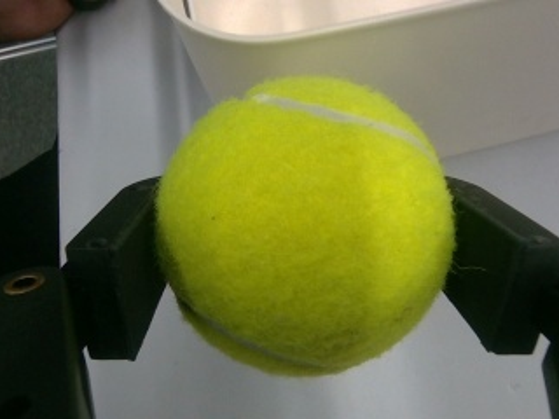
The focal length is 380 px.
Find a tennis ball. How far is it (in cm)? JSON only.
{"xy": [303, 201], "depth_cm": 6.9}
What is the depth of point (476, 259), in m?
0.083
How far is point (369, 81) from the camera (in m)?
0.125
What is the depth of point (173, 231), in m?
0.079
